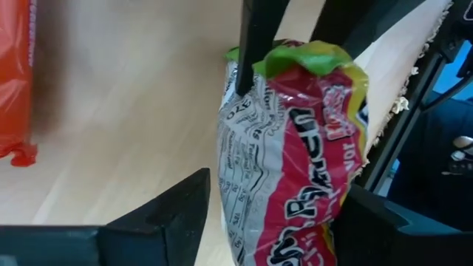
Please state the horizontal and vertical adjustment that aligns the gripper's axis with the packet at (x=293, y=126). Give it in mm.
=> 5 millimetres right, 35 millimetres up
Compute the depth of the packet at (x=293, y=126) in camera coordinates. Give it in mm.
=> 65 millimetres
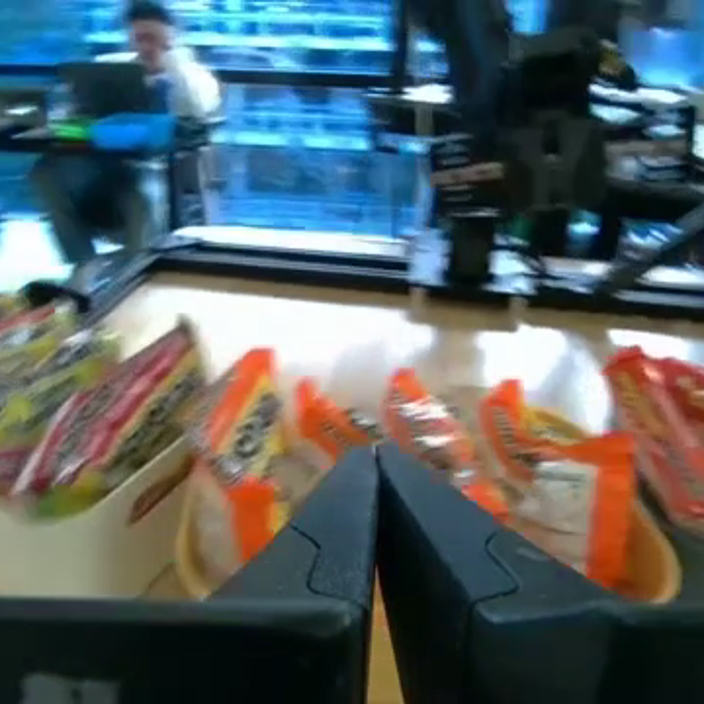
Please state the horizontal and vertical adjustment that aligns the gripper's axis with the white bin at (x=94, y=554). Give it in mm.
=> 108 millimetres left, 125 millimetres down
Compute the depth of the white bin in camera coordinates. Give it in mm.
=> 285 millimetres
